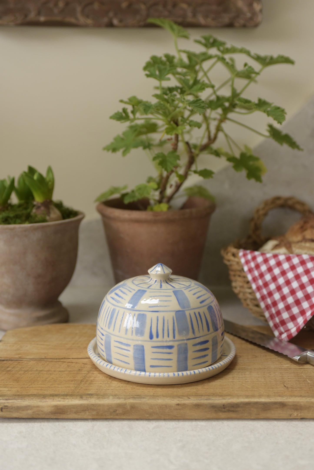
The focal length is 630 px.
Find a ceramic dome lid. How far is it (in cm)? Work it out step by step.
Position in the image: (159, 324)
Edges: (97, 323), (222, 325)
Size in pixels = √((222 − 97)² + (325 − 323)²) = 125 px
True size ≈ 12.7 cm
Depth = focal length × true size ÷ size in pixels = 630 × 12.7 ÷ 125 = 64.0 cm
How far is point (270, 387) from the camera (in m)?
0.637
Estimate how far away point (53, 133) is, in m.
0.943
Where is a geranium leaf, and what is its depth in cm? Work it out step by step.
Position in the image: (263, 108)
Edges: (238, 99), (285, 115)
Size in pixels = √((285 − 238)² + (115 − 99)²) = 50 px
True size ≈ 6.1 cm
Depth = focal length × true size ÷ size in pixels = 630 × 6.1 ÷ 50 = 76.9 cm
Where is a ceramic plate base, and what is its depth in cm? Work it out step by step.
Position in the image: (163, 376)
Edges: (96, 366), (227, 366)
Size in pixels = 227 − 96 = 131 px
True size ≈ 13.4 cm
Depth = focal length × true size ÷ size in pixels = 630 × 13.4 ÷ 131 = 64.4 cm
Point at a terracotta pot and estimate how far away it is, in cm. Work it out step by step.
Position in the image: (155, 237)
Edges: (107, 238), (206, 234)
Size in pixels = √((206 − 107)² + (238 − 234)²) = 99 px
True size ≈ 13.1 cm
Depth = focal length × true size ÷ size in pixels = 630 × 13.1 ÷ 99 = 83.4 cm
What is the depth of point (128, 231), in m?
0.832
